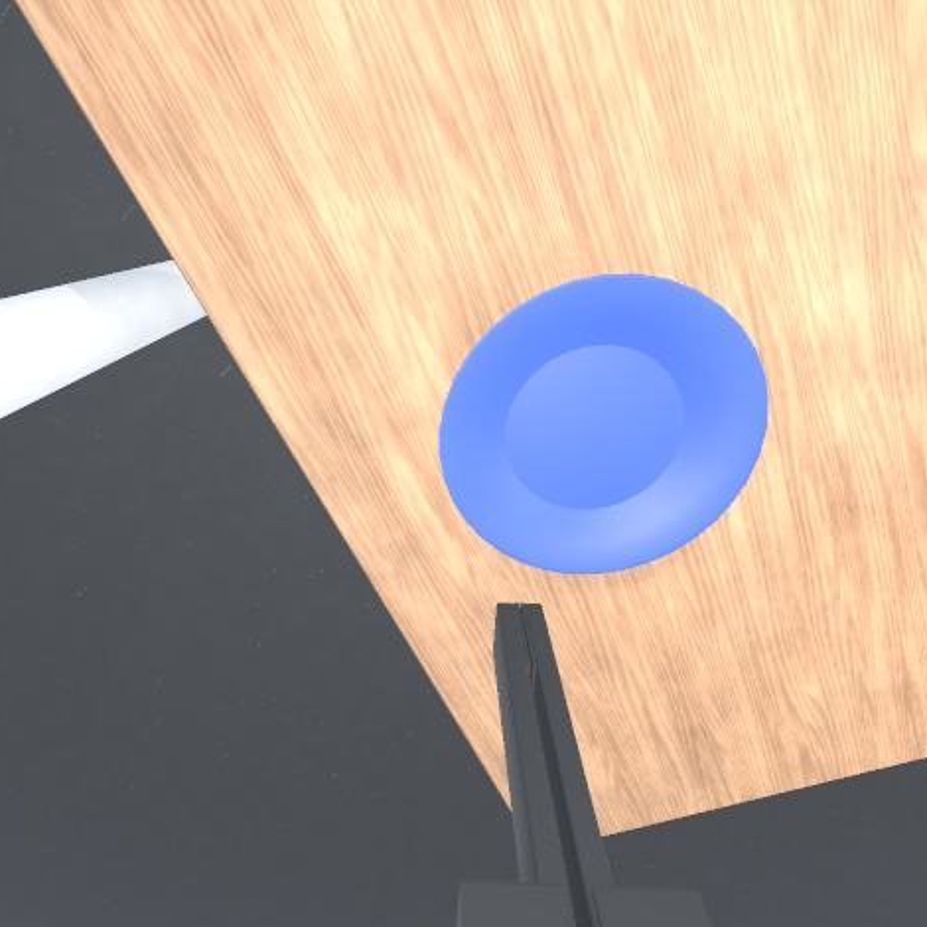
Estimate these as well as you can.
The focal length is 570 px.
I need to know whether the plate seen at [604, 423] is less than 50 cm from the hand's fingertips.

yes

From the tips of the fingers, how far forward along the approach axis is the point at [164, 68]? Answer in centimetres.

Roughly 23.8 cm.

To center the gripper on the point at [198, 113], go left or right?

From what I can see, left.

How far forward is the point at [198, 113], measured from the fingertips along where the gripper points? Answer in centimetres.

23.8 cm ahead.

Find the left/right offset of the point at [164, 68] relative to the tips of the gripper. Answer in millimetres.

Just about 164 mm to the left.

